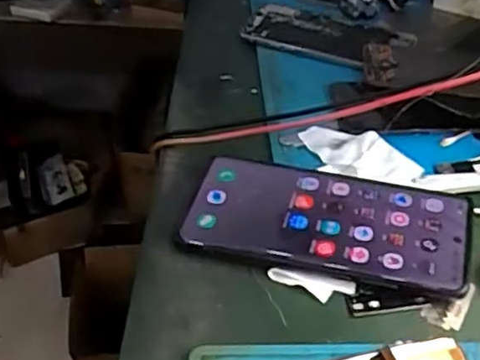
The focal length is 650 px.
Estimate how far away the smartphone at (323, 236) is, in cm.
37.4
